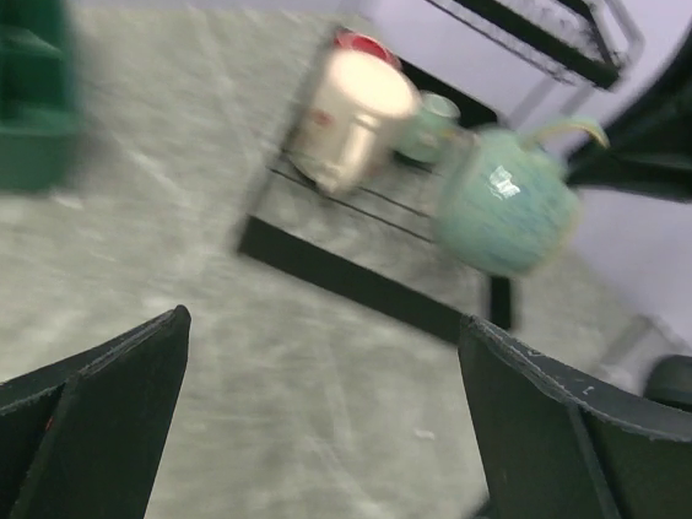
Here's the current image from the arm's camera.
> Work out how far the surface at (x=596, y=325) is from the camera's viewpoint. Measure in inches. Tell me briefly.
Looks like 25 inches.
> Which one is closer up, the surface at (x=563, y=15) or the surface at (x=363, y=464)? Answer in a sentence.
That would be the surface at (x=363, y=464).
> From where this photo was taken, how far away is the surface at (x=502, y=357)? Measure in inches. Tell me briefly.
Around 4 inches.
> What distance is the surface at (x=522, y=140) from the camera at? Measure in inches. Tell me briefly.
Roughly 13 inches.
